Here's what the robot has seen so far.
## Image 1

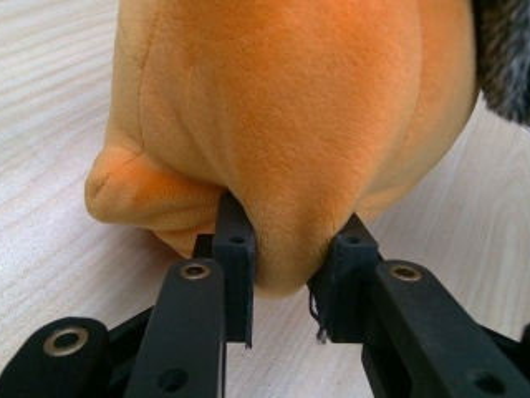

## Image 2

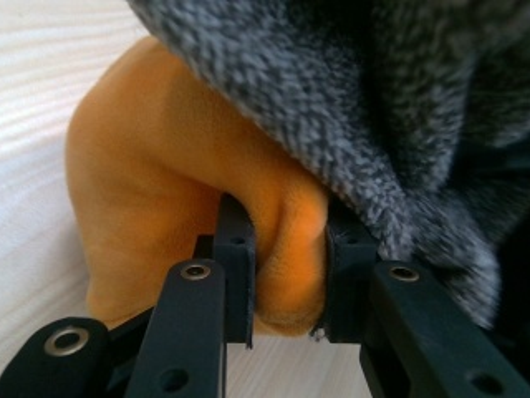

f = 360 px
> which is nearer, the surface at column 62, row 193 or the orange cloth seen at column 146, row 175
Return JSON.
{"result": "orange cloth seen at column 146, row 175"}
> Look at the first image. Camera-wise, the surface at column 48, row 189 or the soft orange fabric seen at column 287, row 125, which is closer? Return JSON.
{"result": "soft orange fabric seen at column 287, row 125"}
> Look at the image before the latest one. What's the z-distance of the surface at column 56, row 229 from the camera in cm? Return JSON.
{"result_cm": 13.0}
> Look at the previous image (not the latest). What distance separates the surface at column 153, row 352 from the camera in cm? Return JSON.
{"result_cm": 5.1}
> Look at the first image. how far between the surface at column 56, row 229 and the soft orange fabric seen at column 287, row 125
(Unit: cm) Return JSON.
{"result_cm": 10.5}
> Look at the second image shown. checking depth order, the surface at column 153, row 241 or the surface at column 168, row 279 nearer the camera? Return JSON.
{"result": "surface at column 168, row 279"}
